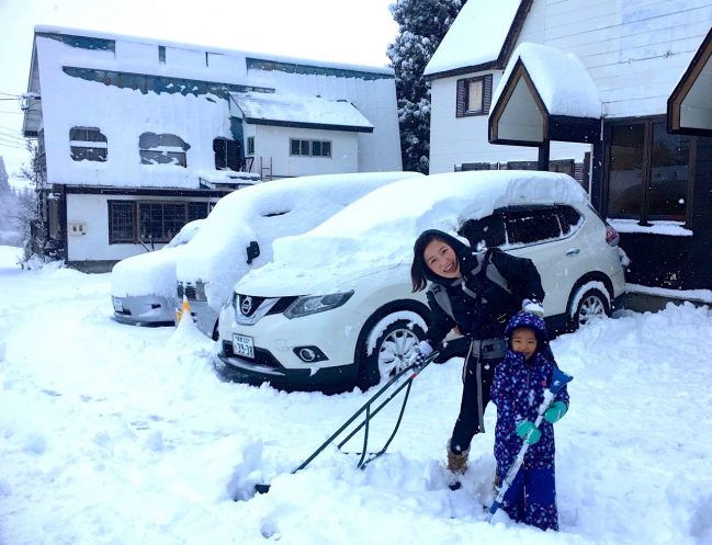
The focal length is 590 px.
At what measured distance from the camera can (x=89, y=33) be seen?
19751mm

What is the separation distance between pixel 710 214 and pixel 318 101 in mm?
17769

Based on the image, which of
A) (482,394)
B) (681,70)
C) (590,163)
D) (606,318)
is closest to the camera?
(482,394)

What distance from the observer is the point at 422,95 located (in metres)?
28.0

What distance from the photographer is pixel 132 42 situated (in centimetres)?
2050

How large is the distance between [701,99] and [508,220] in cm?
293

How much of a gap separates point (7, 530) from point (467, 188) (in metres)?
4.81

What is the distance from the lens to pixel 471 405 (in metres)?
3.74

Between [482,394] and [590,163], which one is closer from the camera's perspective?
[482,394]

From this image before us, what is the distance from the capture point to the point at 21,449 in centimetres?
430

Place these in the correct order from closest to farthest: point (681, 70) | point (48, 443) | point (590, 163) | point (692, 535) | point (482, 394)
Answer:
point (692, 535)
point (482, 394)
point (48, 443)
point (681, 70)
point (590, 163)

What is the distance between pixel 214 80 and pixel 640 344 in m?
19.1

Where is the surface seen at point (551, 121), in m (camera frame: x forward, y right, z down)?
(8.66, 2.85, -2.21)

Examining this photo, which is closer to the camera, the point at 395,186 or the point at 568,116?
the point at 395,186

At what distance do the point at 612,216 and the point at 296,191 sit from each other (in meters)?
5.15

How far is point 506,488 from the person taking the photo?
3.19m

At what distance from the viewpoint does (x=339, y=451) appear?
3.97 metres

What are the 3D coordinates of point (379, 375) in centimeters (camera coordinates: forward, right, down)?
(535, 21, 93)

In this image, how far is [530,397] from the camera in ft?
10.4

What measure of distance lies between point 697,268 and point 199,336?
661cm

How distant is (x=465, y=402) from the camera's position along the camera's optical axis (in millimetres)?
3760

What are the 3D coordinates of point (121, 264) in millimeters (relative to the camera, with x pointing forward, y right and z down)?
(9636, -3808, -124)

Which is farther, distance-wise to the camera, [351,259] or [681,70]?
[681,70]
